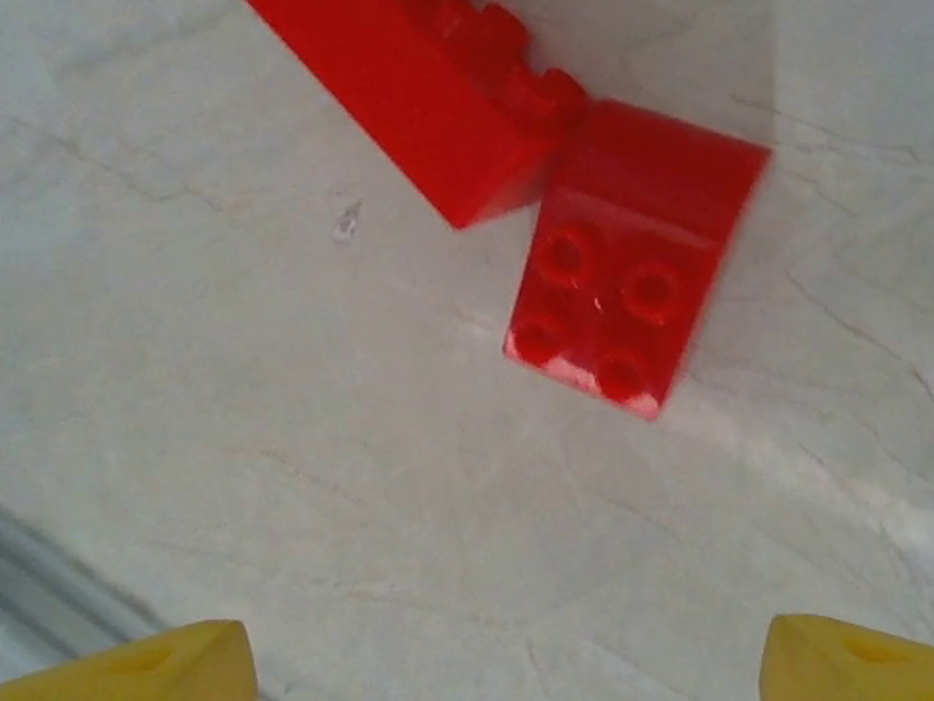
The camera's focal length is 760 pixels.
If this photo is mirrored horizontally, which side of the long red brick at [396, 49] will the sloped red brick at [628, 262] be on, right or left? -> left
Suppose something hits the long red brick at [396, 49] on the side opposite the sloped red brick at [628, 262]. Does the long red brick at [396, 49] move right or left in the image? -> right
